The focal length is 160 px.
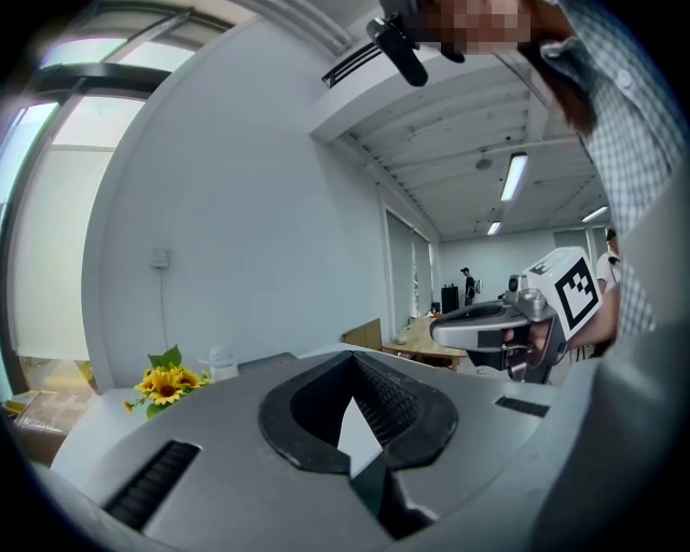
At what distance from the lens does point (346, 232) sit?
1366 mm

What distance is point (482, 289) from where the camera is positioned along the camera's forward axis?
3.833 metres

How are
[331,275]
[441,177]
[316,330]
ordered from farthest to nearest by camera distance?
[441,177], [331,275], [316,330]

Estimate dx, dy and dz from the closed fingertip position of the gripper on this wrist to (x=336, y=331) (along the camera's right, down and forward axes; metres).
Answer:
(-0.081, 0.373, 1.083)

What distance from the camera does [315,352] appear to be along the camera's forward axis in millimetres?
822

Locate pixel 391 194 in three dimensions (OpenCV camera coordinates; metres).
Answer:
(0.654, -1.169, 2.164)

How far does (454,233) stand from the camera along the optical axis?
4259 mm

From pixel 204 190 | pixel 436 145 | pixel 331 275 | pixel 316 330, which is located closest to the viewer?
pixel 204 190

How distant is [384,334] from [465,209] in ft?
10.095

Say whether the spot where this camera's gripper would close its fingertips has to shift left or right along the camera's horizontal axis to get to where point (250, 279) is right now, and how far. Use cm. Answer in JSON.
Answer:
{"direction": "left", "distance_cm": 49.5}

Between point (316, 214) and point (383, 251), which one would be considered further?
point (383, 251)

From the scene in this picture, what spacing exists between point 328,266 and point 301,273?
0.784 ft

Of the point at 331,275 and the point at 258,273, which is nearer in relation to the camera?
the point at 258,273

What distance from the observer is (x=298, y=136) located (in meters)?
1.001

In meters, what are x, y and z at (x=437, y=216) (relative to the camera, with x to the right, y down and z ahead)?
(2.028, -1.329, 3.255)

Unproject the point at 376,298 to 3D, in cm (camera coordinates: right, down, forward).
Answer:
(31.6, 23.8, 167.0)

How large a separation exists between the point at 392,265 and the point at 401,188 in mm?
1204

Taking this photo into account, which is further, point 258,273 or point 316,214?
point 316,214

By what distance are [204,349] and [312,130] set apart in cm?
166.8

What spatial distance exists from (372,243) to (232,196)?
51.88 inches

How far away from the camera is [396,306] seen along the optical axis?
7.890ft

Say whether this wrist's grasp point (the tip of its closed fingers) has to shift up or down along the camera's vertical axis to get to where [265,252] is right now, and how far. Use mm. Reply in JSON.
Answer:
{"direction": "up", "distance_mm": 176}

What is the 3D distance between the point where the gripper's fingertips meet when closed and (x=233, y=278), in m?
0.803

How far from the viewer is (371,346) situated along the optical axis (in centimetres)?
146.1

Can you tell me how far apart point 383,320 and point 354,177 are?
156.4 cm

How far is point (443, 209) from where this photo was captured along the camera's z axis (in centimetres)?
292.8

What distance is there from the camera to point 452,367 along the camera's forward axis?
1.203m
